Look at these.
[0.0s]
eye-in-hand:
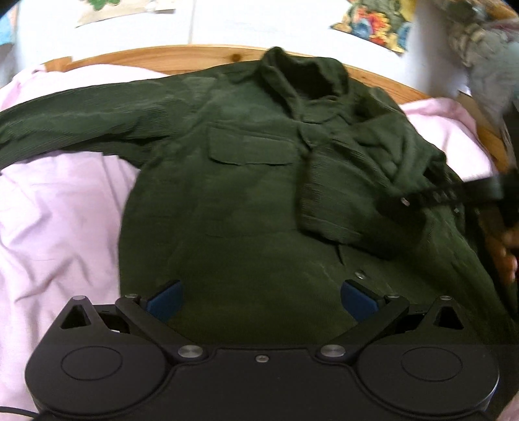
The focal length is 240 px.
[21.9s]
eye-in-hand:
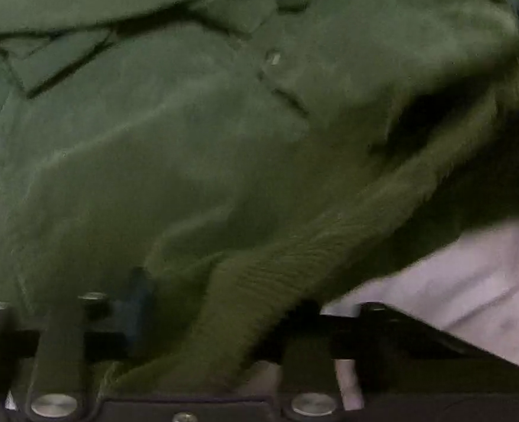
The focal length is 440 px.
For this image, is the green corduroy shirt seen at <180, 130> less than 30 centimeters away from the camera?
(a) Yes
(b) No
a
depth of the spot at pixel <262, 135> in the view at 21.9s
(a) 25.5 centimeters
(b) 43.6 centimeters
a
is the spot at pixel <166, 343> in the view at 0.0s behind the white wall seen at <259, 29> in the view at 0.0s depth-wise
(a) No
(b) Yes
a
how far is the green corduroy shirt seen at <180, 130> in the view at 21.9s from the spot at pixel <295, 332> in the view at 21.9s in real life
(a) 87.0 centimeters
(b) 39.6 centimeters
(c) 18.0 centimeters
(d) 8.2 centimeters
c
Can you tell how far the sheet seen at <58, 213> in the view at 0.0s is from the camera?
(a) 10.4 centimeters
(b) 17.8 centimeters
b
